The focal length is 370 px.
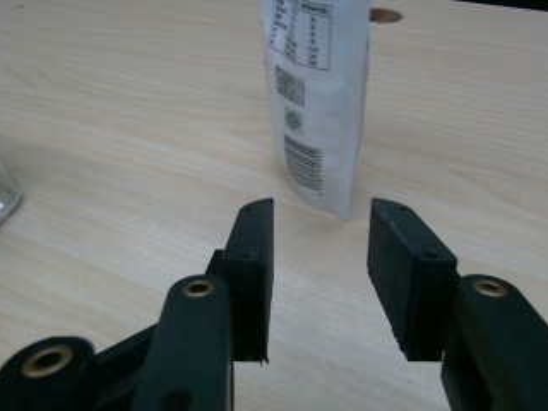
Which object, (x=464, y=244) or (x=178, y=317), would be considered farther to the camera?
(x=464, y=244)

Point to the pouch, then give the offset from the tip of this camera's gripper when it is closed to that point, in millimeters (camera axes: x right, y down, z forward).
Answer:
(317, 95), offset (6, -57, 58)

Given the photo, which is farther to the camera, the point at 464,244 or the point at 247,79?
the point at 247,79

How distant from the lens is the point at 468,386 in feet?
0.218

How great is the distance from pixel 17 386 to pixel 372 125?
0.269m

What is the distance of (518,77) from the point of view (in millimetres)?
325

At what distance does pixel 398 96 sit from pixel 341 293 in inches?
7.75

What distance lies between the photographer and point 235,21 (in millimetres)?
432

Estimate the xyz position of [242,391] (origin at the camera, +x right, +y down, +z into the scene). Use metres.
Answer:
(-0.013, 0.079, 0.158)

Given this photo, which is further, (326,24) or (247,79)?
(247,79)

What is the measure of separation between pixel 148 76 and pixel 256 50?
0.360 feet

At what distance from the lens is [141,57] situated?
37.7 cm

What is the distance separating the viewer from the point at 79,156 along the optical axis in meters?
0.271

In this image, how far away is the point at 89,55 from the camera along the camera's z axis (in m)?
0.383

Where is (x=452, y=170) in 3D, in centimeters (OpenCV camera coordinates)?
(12.0, -2.4, 24.5)

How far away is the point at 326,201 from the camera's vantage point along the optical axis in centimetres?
21.5

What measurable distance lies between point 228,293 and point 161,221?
6.54 inches

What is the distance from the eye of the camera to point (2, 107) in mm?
322
